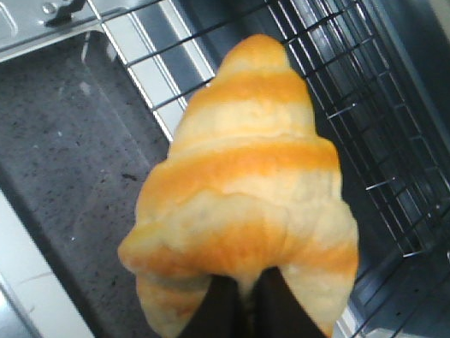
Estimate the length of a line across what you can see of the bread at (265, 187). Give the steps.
Real size ~ 6.2 cm
Endpoints: (140, 196), (340, 182)
Size in pixels = sqrt((340 - 140)**2 + (196 - 182)**2) = 200 px
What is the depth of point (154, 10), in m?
0.24
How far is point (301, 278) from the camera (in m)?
0.12
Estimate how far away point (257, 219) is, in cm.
11.0
